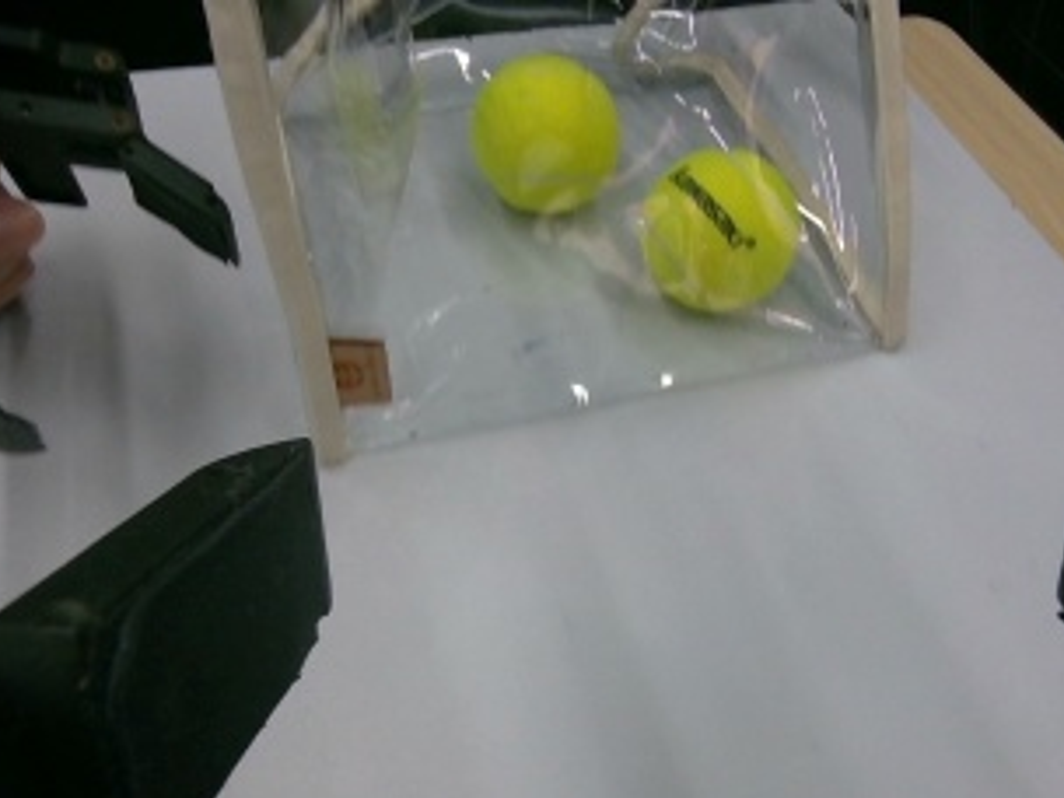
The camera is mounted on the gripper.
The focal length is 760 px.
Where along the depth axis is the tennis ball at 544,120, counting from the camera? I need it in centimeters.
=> Around 33.3 cm.
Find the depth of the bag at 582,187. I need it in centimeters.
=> 35.1 cm, roughly.
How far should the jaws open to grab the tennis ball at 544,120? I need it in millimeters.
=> That'd be about 65 mm.
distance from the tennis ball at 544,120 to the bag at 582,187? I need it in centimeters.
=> ~3.4 cm
